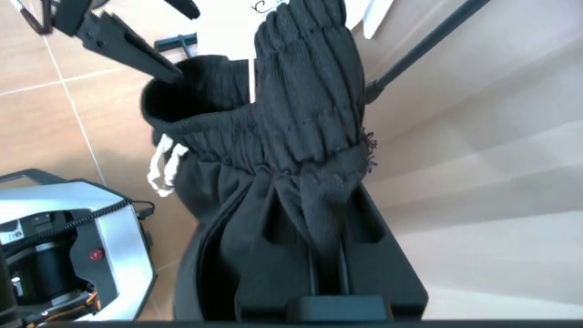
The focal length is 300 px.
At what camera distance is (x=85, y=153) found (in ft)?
3.530

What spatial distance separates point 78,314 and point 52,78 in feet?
2.806

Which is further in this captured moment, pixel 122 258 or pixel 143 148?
pixel 143 148

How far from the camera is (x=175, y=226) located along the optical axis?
45.01 inches

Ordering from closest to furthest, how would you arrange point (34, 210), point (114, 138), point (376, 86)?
point (376, 86) → point (34, 210) → point (114, 138)

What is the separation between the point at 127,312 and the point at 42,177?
451mm

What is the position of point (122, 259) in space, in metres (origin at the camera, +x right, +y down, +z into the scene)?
(-0.472, 0.270, 0.828)

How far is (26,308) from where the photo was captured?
741 millimetres

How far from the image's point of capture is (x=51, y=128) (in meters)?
1.059

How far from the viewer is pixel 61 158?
104.6 centimetres

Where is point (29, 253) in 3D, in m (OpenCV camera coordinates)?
(-0.699, 0.242, 0.782)

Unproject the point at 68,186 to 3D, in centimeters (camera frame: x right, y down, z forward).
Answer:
(-63.1, 6.3, 83.4)

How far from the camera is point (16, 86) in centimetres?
105.6

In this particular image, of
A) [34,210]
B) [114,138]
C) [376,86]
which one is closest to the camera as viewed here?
[376,86]

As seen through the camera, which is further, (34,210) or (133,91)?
(133,91)

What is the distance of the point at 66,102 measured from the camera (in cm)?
109.5

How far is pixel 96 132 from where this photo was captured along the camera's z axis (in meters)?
1.105

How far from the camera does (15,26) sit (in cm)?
110.4

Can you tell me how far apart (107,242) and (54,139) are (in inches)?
20.20

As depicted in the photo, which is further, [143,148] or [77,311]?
[143,148]

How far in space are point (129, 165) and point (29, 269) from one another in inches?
17.65

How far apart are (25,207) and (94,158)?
1.077 ft

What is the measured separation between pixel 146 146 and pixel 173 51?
464 millimetres
